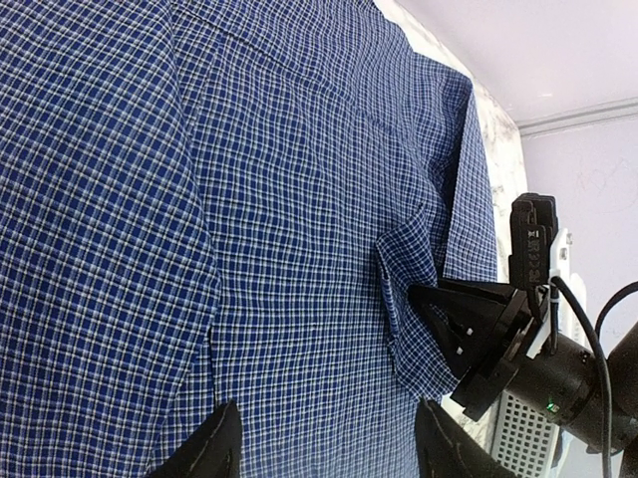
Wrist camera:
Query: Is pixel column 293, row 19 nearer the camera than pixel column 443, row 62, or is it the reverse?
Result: pixel column 293, row 19
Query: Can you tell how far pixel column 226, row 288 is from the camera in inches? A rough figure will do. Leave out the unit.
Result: 6
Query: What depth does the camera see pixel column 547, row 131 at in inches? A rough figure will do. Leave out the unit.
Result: 24
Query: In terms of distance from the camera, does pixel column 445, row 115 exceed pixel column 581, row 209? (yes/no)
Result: No
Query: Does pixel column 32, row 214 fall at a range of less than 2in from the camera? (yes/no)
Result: No
